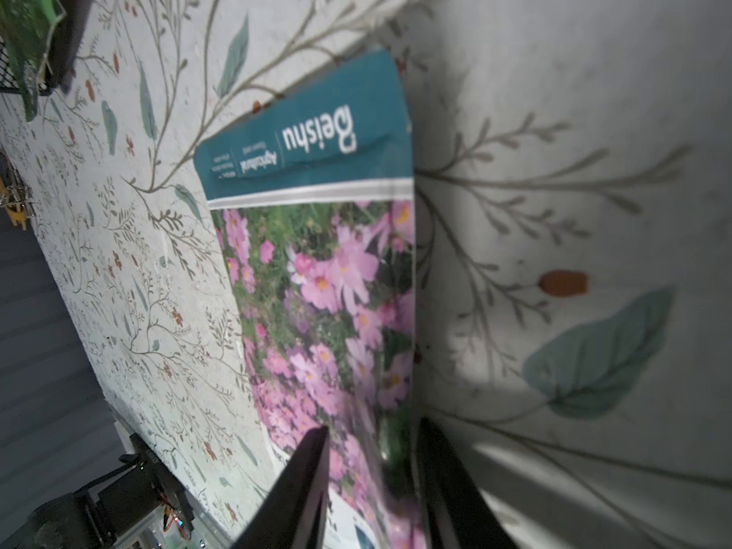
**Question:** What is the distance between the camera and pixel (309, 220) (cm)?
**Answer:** It's 8.4 cm away.

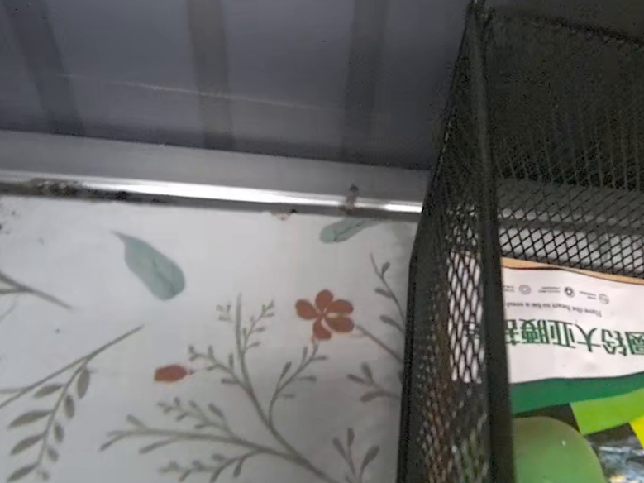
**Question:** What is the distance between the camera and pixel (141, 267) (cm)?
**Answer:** It's 20.5 cm away.

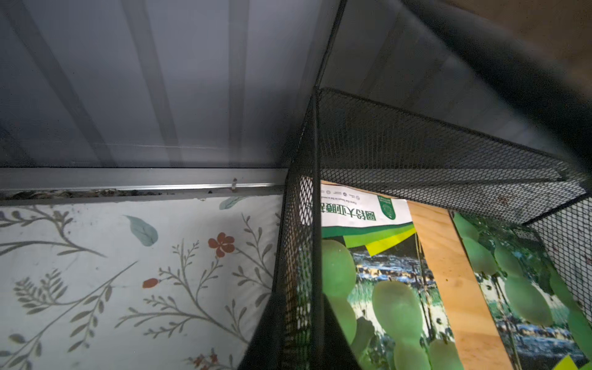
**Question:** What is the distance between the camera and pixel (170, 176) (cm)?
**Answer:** It's 20.3 cm away.

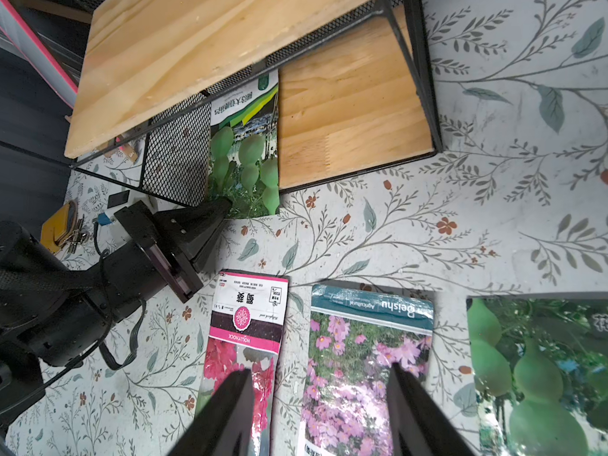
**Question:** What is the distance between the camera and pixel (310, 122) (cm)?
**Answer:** It's 32.7 cm away.

